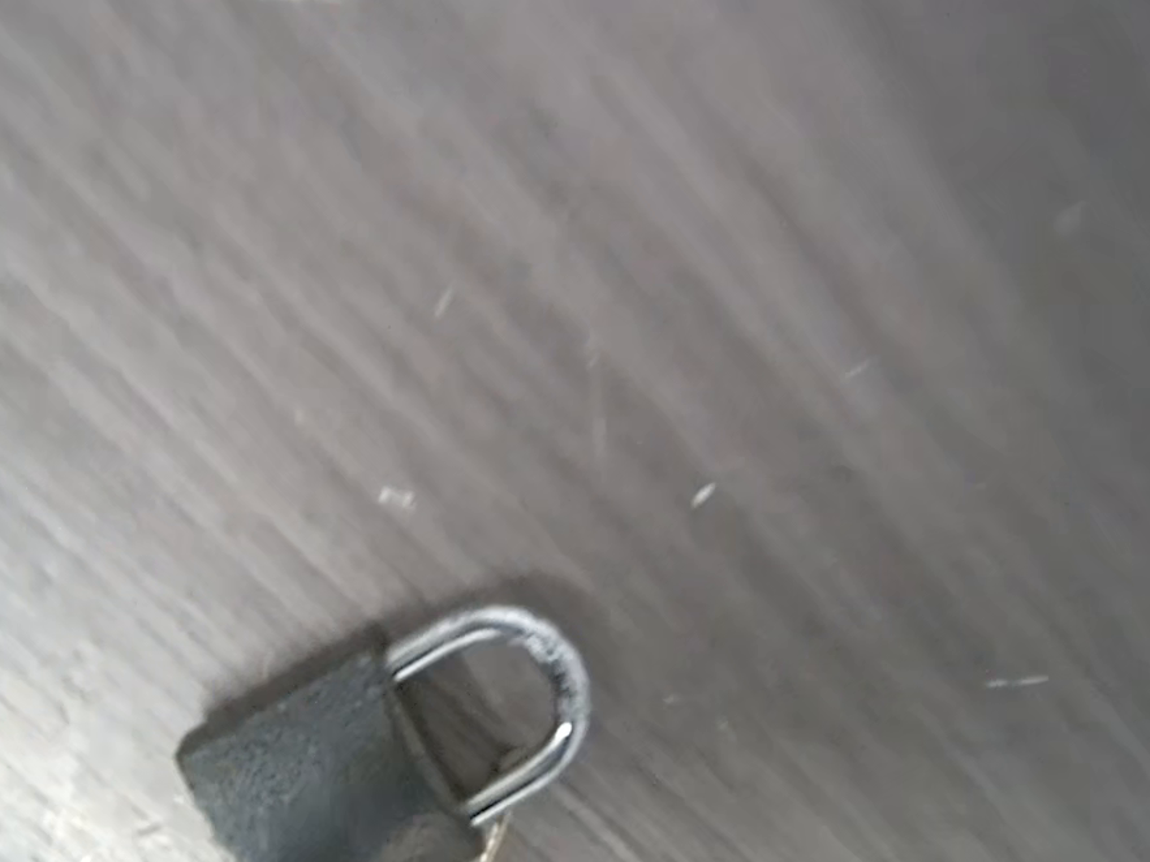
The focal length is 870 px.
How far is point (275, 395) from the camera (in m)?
0.113
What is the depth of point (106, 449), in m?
0.112
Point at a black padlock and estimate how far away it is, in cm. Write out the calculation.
Pixel: (343, 823)
Endpoints: (230, 855), (585, 671)
Apparent size = sqrt((585 - 230)^2 + (855 - 671)^2) = 400 px
Real size ≈ 5.3 cm
Distance = focal length * real size / apparent size = 870 * 5.3 / 400 = 11.5 cm
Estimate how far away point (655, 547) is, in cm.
12.4
